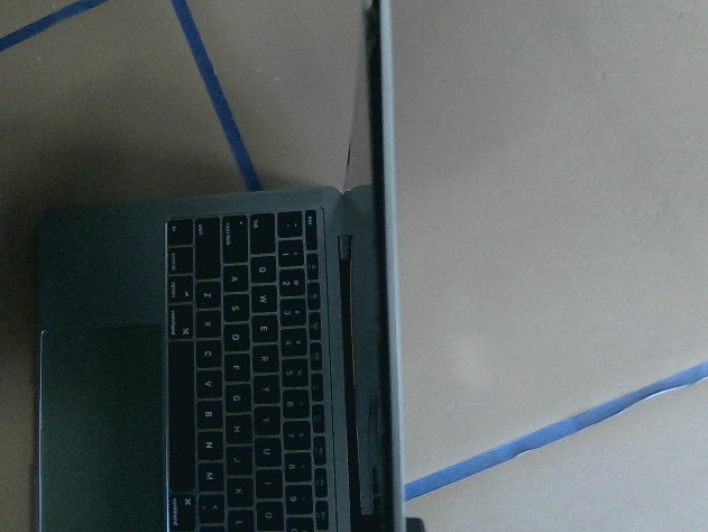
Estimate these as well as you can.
The depth of the point at (269, 512) is 12.0 in.
The distance between the lens and the point at (613, 131) is 13.3 in.
The distance of the point at (306, 247) from the point at (613, 131) is about 8.4 in.
Seen from the camera, the point at (90, 432) lies at a depth of 13.4 in.
The point at (23, 414) appears at a camera distance of 14.0 in.
Going straight from the point at (27, 165) to the point at (164, 276) covers 5.5 in.
